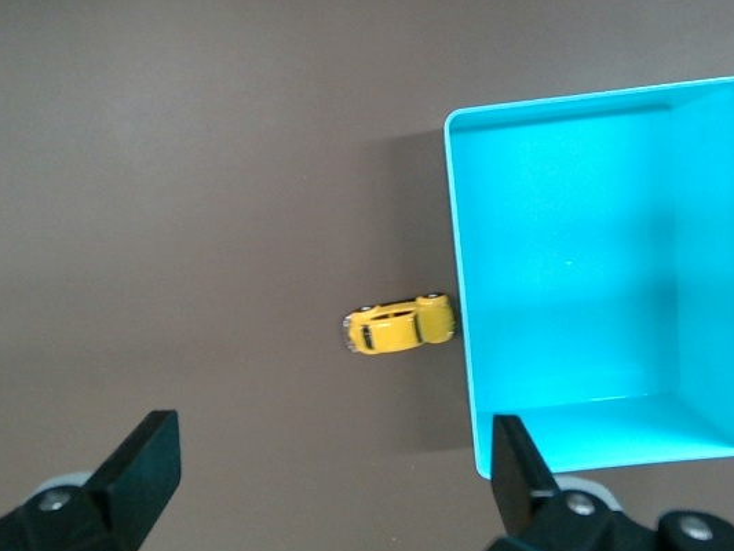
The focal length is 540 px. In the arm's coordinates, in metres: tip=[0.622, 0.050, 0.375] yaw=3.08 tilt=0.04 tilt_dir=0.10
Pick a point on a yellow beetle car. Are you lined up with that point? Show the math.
Yellow beetle car: at (404, 325)
Spot straight below the gripper: (375, 245)
Error right in the image ≈ 0.027 m
Error up in the image ≈ -0.071 m
Image right, in the arm's axes = (cos(yaw), sin(yaw)) = (cos(3.08), sin(3.08)) = (-0.998, 0.062)
Image up, in the arm's axes = (-sin(yaw), cos(yaw)) = (-0.062, -0.998)
Move = error right × image right + error up × image up = 0.027 × (-0.998, 0.062) + (-0.071) × (-0.062, -0.998) = (-0.023, 0.073) m
Target = tip + move = (0.622, 0.050) + (-0.023, 0.073) = (0.599, 0.123) m
Distance to move = √((-0.023)² + 0.073²) = 0.077 m
Lined up (within 0.02 m)? 0.077 ≥ 0.02, so no
